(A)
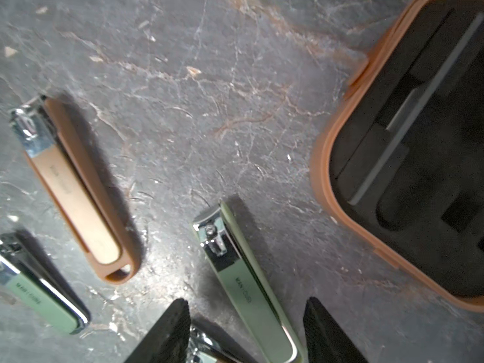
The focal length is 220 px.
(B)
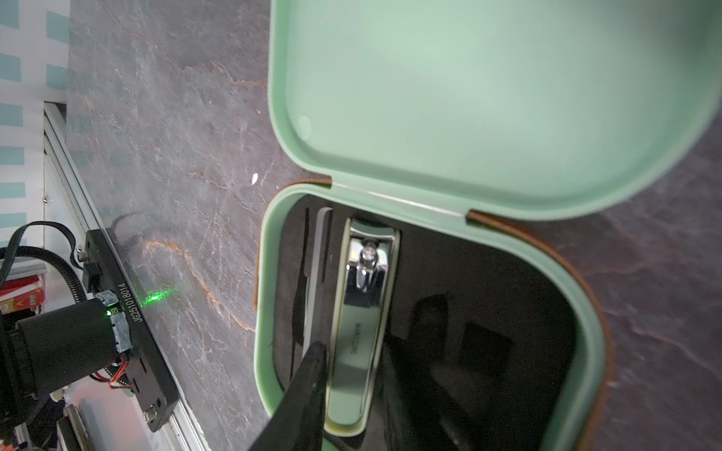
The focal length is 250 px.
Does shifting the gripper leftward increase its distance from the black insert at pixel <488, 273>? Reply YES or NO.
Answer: YES
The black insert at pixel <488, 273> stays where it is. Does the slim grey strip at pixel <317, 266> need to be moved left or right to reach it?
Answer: right
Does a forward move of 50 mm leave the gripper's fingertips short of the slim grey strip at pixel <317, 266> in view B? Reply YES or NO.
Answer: NO
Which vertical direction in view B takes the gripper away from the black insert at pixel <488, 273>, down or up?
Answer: down
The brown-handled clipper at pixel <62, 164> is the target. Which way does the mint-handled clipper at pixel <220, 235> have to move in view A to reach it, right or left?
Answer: left
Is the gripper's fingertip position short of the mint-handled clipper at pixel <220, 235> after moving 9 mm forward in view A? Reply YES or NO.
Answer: YES
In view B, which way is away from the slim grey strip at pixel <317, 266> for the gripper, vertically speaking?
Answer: down
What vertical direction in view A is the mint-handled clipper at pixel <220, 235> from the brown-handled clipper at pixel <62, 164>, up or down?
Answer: down
